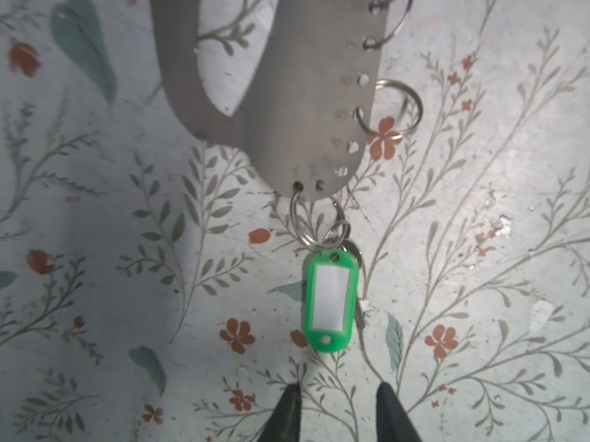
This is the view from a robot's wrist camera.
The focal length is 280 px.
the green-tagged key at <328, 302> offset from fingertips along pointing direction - 37 mm
